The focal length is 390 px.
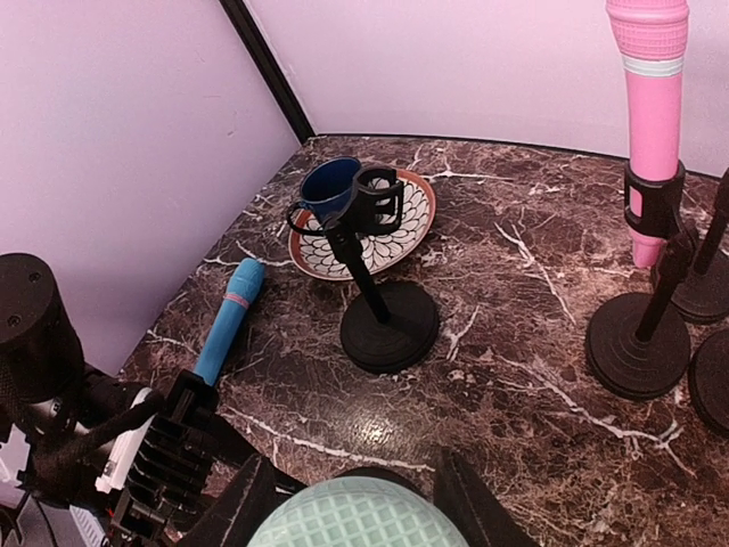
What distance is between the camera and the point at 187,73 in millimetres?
595

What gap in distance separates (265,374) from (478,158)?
0.43 meters

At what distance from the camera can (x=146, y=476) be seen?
105 mm

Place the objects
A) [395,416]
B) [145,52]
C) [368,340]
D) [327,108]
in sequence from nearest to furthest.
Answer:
[395,416] < [368,340] < [145,52] < [327,108]

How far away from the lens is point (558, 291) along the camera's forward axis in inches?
14.86

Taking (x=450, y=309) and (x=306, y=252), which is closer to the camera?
(x=450, y=309)

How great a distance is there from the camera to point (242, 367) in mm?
473

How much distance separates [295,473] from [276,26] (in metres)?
0.73

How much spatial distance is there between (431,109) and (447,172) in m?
0.14

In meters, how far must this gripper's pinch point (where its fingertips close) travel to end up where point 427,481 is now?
0.02

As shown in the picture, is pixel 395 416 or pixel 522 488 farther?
pixel 395 416

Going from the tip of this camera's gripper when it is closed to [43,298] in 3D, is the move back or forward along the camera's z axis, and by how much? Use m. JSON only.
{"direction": "forward", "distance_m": 0.048}

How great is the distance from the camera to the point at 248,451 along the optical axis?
0.19 metres

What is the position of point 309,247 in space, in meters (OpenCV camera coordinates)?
(-0.062, -0.036, 0.538)

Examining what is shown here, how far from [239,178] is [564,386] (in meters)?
0.68

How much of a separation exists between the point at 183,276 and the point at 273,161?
310 millimetres

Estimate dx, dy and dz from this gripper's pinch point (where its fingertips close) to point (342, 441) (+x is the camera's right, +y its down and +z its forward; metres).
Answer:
(-0.012, 0.116, 0.273)

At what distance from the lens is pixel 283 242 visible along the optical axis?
1.976ft

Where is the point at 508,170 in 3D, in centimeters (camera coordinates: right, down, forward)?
(22.2, -14.8, 51.7)

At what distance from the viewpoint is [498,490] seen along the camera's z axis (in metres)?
0.28

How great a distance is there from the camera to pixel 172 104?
23.31 inches

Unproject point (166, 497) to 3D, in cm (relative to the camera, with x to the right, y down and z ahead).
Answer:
(-6.1, 7.3, 10.4)

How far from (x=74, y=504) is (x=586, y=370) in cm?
61.0

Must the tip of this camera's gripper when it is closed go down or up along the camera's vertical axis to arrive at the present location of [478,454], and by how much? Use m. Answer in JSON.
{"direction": "down", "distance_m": 0.108}

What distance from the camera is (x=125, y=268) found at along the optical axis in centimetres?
59.4

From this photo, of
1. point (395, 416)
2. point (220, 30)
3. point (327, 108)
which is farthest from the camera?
point (327, 108)
